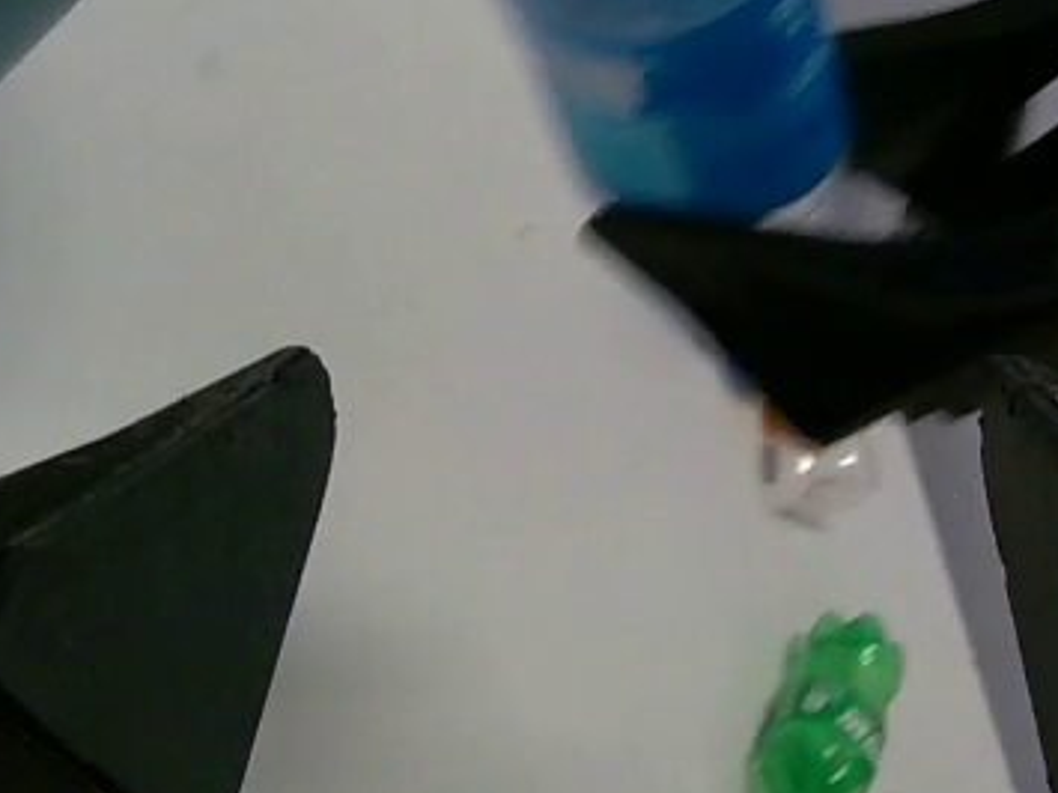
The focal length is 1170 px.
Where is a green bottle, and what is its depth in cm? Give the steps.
Position in the image: (824, 728)
Endpoints: (764, 726), (877, 764)
Span in pixels = √((877 − 764)² + (764 − 726)²) = 119 px
Physical span ≈ 6.5 cm
Distance from the camera = focal length × physical span / span in pixels = 1170 × 6.5 / 119 = 63.9 cm
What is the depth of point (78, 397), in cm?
45.7
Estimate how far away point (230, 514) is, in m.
0.118
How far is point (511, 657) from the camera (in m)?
0.561
